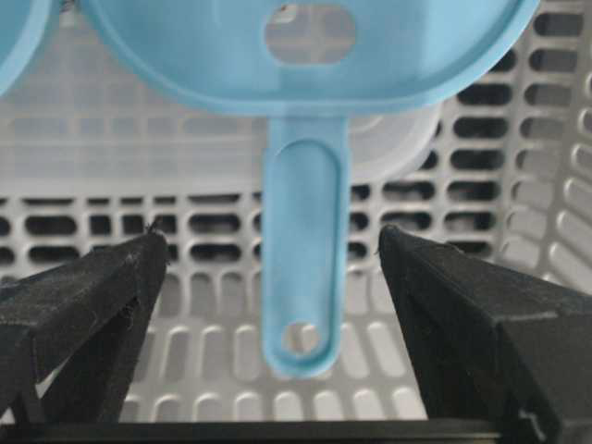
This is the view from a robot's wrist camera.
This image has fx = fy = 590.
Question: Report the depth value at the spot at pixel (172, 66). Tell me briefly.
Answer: Looks like 0.164 metres.

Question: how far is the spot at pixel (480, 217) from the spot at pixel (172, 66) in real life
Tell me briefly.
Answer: Straight line: 0.168 metres.

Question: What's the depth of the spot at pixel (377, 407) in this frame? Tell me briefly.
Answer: About 0.229 metres from the camera.

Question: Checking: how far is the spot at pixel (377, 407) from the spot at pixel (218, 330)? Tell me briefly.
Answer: Roughly 0.076 metres.

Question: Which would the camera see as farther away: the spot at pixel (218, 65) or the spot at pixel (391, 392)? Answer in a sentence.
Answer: It would be the spot at pixel (391, 392).

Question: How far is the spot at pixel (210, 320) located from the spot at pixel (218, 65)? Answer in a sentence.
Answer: They're about 0.132 metres apart.

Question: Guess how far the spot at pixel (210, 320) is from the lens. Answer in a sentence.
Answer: I'd estimate 0.263 metres.

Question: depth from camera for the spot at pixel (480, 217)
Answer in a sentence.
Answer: It's roughly 0.272 metres from the lens.

